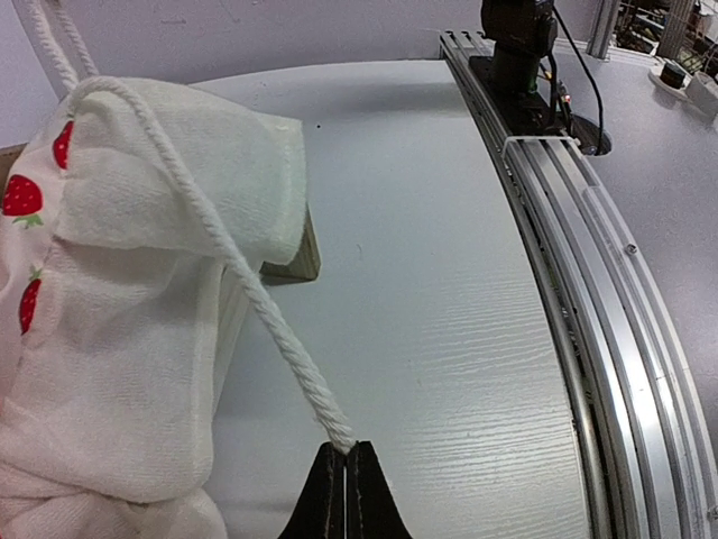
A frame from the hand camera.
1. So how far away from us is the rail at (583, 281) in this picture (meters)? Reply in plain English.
Along the camera's viewing axis, the rail at (583, 281) is 0.287 m out.
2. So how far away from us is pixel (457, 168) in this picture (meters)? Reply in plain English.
Along the camera's viewing axis, pixel (457, 168) is 0.385 m out.
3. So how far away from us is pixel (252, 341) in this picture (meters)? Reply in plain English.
Along the camera's viewing axis, pixel (252, 341) is 0.288 m out.
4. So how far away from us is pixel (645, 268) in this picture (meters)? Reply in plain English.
Along the camera's viewing axis, pixel (645, 268) is 0.280 m out.
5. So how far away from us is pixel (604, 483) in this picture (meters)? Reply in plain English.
Along the camera's viewing axis, pixel (604, 483) is 0.197 m out.
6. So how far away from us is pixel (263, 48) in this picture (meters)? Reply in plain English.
Along the camera's viewing axis, pixel (263, 48) is 0.567 m out.
